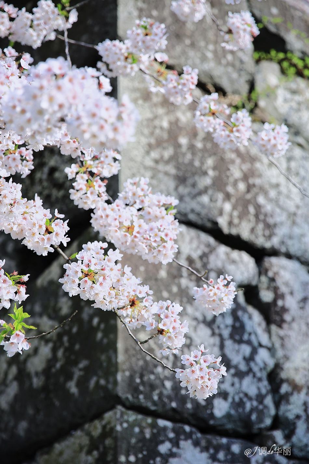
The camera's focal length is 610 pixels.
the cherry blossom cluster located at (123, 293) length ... 23.8 centimeters
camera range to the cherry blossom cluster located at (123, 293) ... 108.1 centimeters
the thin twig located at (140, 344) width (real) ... 0.5 centimeters
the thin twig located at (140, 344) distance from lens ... 103.8 centimeters
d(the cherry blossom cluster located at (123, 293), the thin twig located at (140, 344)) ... 9.8 centimeters
